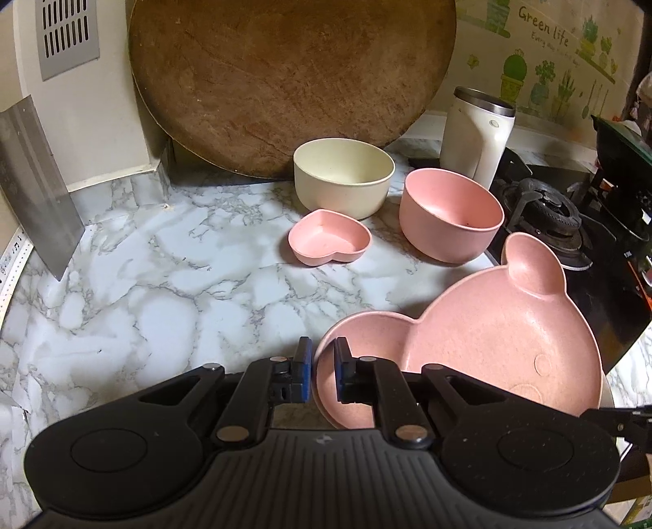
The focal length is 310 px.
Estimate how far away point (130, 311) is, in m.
0.235
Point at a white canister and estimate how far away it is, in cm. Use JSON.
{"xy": [479, 120], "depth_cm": 30.4}
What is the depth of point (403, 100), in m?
0.348
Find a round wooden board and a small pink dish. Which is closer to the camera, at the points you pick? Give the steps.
Round wooden board: at (243, 81), depth: about 26.6 cm
Small pink dish: at (327, 236), depth: about 31.2 cm
Depths: 26.6 < 31.2
Closer to the camera: round wooden board
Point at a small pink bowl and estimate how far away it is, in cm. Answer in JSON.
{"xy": [447, 230], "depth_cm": 25.8}
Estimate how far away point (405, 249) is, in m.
0.312
